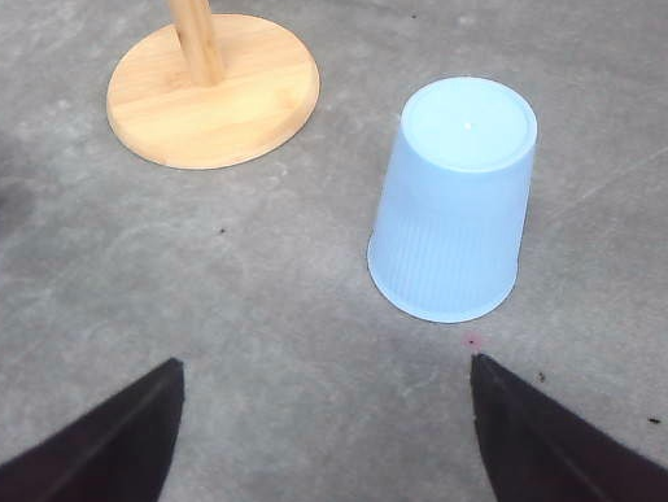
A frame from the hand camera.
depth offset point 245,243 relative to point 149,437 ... 24.4cm
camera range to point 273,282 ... 33.3cm
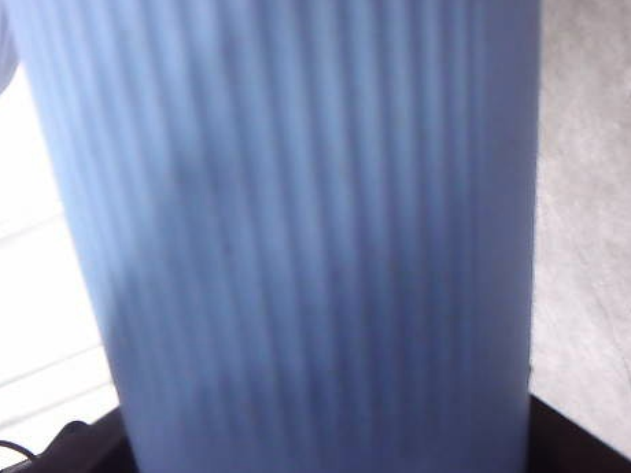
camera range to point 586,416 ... 44.6cm
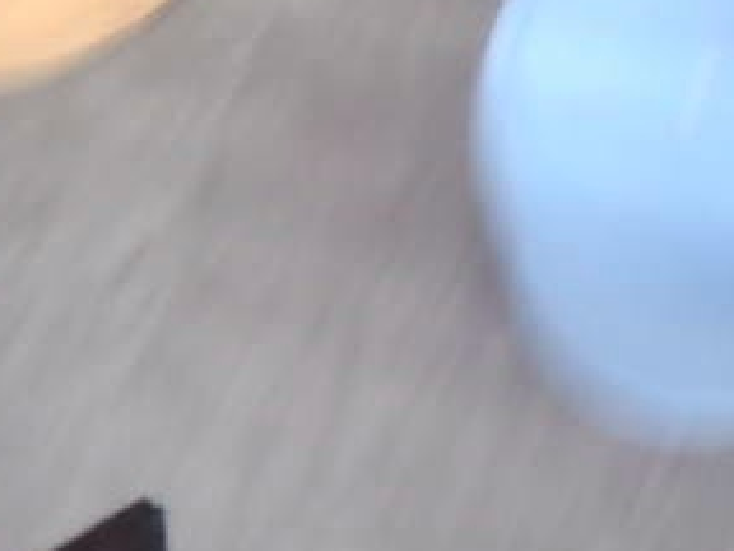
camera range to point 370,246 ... 26.4cm
